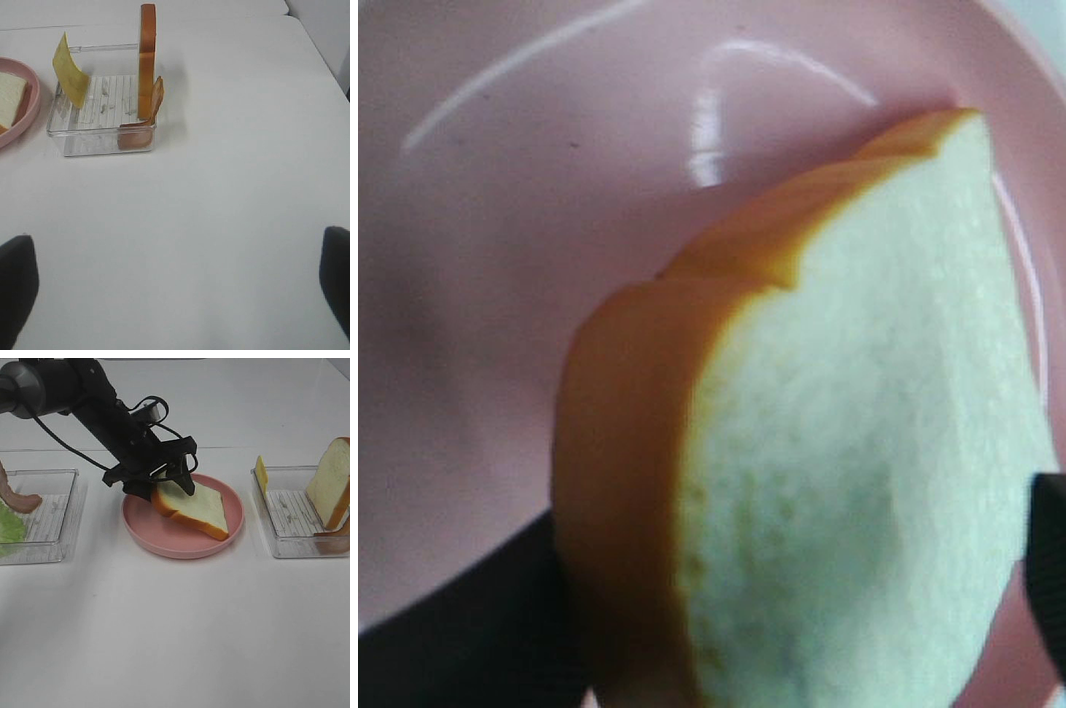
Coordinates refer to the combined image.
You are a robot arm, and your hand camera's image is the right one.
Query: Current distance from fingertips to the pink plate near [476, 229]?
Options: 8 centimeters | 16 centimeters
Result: 8 centimeters
